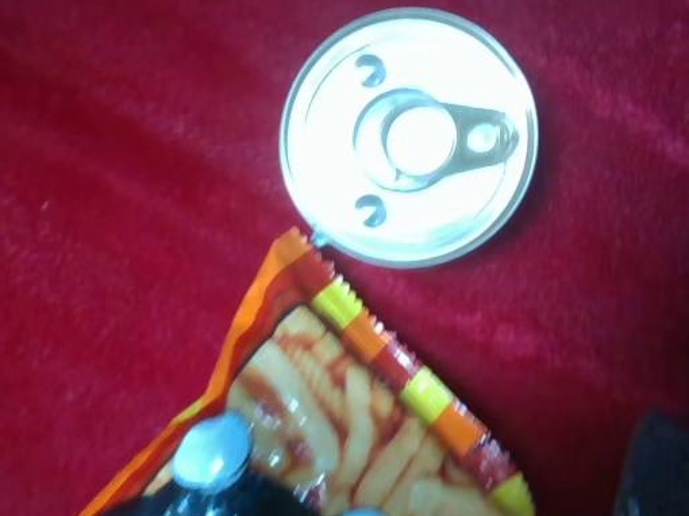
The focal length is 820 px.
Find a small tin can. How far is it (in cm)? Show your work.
Position in the image: (411, 126)
Edges: (408, 8), (408, 266)
Span in the image = 266 - 8 = 258 px
True span ≈ 6.7 cm
Distance from the camera = focal length · true span / span in the image = 820 · 6.7 / 258 = 21.3 cm
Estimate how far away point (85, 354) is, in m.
0.247
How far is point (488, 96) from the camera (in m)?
0.213
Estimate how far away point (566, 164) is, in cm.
24.4
